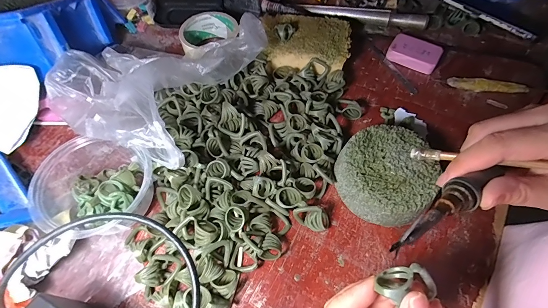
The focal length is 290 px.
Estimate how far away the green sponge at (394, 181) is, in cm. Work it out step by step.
Edges: (334, 172), (441, 172)
Real size ~ 12.1 cm
Size in pixels = 441 - 334 = 107 px
Distance from the camera = focal length * real size / size in pixels = 290 * 12.1 / 107 = 32.8 cm
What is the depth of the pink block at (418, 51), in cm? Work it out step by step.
Edges: (389, 45), (437, 62)
Real size ~ 7.6 cm
Size in pixels = sqrt((437 - 389)**2 + (62 - 45)**2) = 51 px
Distance from the camera = focal length * real size / size in pixels = 290 * 7.6 / 51 = 43.2 cm
